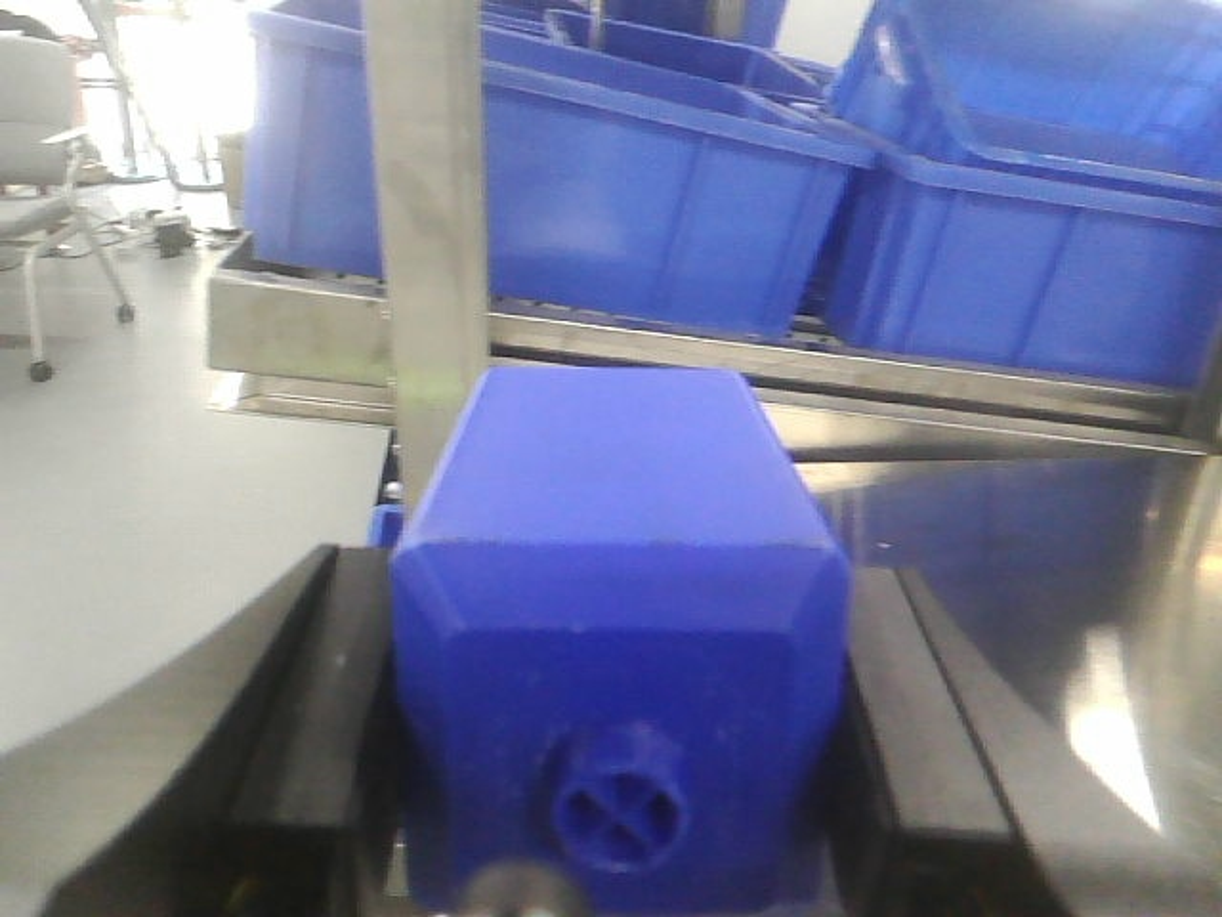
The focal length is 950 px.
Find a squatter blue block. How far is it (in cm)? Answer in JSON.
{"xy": [611, 575], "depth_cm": 8.0}
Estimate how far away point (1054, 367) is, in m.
0.775
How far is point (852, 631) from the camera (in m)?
0.096
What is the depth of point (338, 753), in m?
0.080
